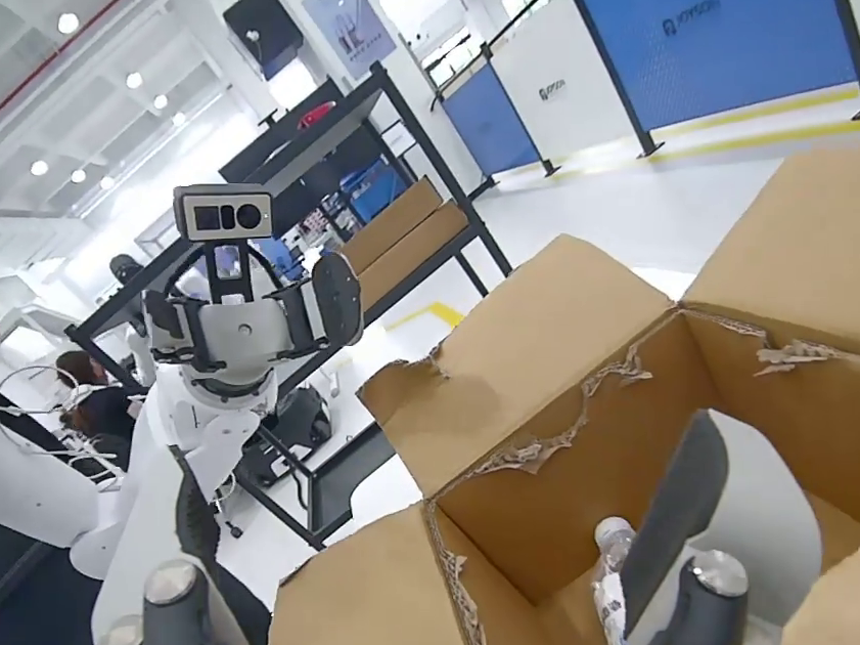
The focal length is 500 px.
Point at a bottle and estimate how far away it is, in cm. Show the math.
Position in the image: (615, 535)
Edge pixels: (605, 634), (616, 517)
Apparent size = √((616 - 605)² + (634 - 517)²) = 118 px
Real size ≈ 8.5 cm
Depth = focal length · real size / apparent size = 500 · 8.5 / 118 = 36.0 cm
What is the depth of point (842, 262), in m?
0.25
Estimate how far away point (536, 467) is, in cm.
35.4
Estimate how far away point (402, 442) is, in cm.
39.9
